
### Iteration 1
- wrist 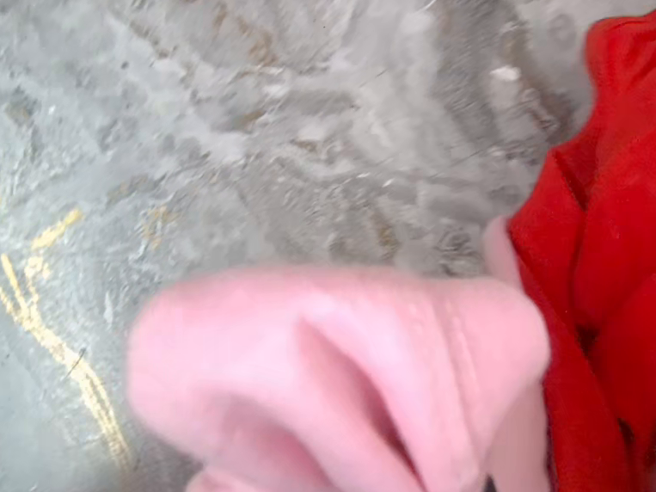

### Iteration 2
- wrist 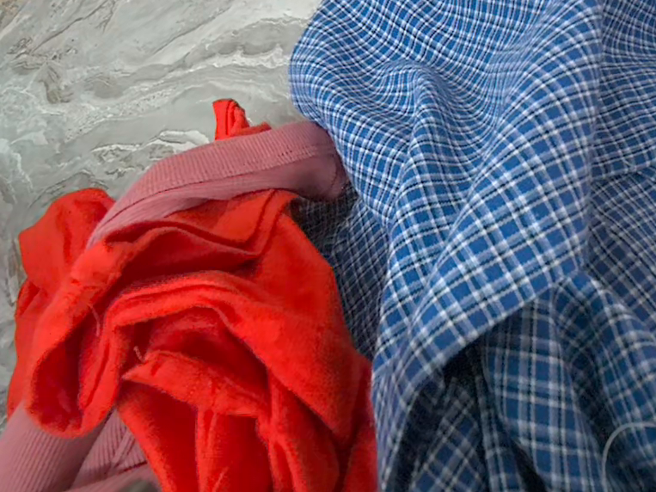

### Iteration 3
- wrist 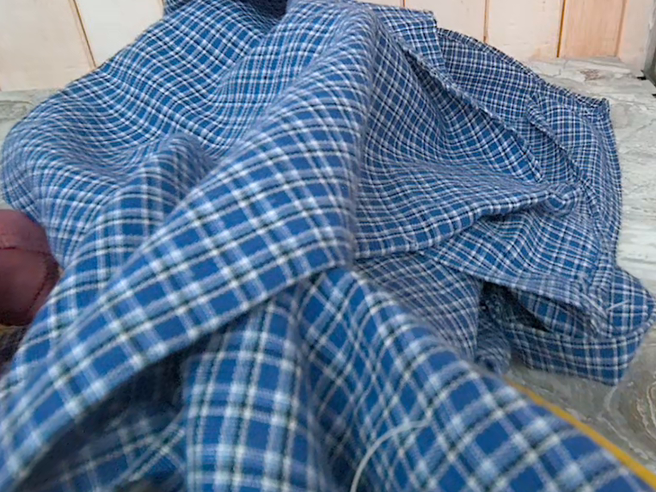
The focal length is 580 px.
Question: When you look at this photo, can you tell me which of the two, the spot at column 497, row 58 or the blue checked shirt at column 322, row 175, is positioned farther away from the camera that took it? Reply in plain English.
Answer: Seen from the camera, of the spot at column 497, row 58 and the blue checked shirt at column 322, row 175 the further one is the spot at column 497, row 58.

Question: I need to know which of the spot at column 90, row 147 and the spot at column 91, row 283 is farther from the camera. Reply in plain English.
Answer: Looking at the spot at column 90, row 147 and the spot at column 91, row 283, the one further back is the spot at column 90, row 147.

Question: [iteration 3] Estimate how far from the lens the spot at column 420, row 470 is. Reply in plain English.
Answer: The spot at column 420, row 470 appears at a camera distance of 9.0 cm.

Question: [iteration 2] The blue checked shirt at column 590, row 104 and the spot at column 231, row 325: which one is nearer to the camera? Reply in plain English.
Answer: Comparing the blue checked shirt at column 590, row 104 with the spot at column 231, row 325, the nearer to the camera is the blue checked shirt at column 590, row 104.

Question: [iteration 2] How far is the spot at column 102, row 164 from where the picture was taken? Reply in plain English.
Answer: Looking through the camera, the spot at column 102, row 164 is about 44.3 cm away.

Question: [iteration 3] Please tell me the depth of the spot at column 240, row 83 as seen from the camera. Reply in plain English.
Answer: In camera coordinates, the spot at column 240, row 83 has a depth of 23.3 cm.

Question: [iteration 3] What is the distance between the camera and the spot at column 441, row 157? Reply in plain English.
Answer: The range from the camera to the spot at column 441, row 157 is 24.1 cm.

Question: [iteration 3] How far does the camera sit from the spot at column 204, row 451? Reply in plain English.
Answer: Seen from the camera, the spot at column 204, row 451 lies at a depth of 9.4 cm.

